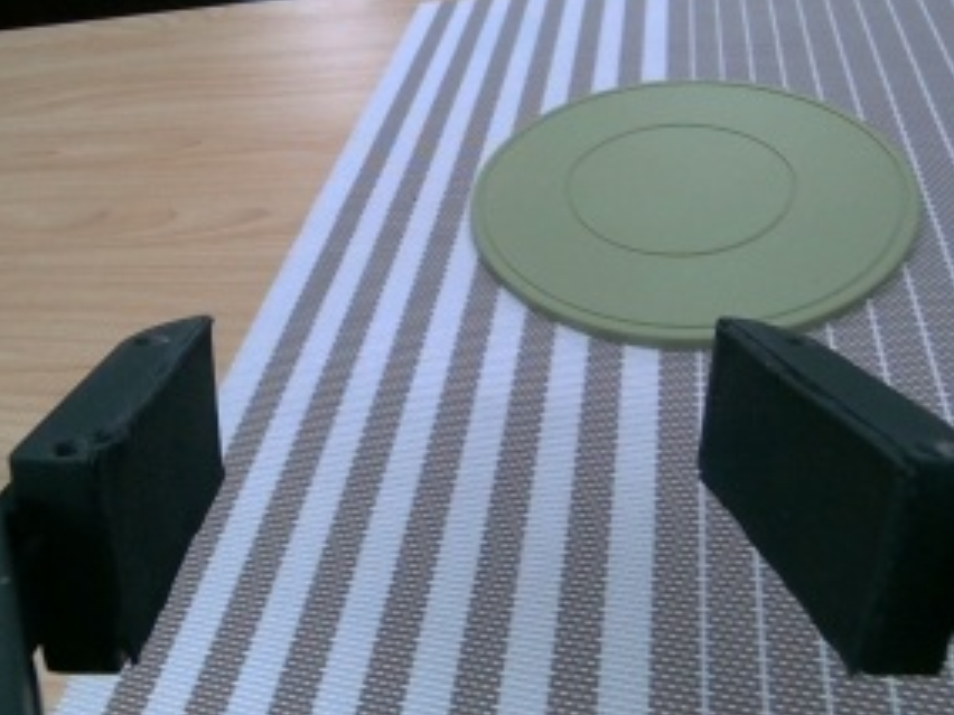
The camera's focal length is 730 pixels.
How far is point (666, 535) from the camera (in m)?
0.194
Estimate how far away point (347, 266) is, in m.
0.300
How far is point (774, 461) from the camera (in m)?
0.083
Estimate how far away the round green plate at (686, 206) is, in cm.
25.6
